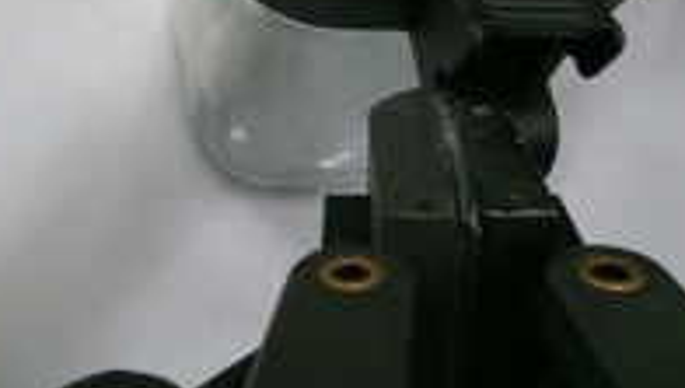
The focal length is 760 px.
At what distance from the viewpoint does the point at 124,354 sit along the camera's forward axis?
0.155 meters

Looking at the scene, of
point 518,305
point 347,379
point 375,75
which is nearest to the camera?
point 347,379

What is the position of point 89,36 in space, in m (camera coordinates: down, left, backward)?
(-0.038, 0.060, -0.180)

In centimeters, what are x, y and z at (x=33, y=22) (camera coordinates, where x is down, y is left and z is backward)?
(-4.0, 7.3, -17.7)

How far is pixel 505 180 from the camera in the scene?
82mm

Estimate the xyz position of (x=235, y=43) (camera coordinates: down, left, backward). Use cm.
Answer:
(-2.6, 1.9, -13.1)

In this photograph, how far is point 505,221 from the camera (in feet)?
0.254

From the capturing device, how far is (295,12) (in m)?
0.097

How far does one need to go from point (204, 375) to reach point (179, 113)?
2.37 inches

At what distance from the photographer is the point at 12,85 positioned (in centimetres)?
17.0

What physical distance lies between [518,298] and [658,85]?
0.534 ft

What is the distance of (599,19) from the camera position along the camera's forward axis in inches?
3.42

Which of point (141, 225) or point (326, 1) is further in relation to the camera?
point (141, 225)

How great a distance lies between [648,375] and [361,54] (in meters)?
0.070

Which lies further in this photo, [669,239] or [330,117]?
[669,239]

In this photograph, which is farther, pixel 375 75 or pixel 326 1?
pixel 375 75

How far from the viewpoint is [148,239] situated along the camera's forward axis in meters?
0.165

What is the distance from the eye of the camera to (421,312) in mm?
81

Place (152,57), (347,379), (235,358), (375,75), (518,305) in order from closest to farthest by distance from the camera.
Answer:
(347,379)
(518,305)
(375,75)
(235,358)
(152,57)

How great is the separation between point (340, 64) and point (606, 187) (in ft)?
0.359

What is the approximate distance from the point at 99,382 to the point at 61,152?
0.114m

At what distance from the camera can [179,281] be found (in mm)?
163
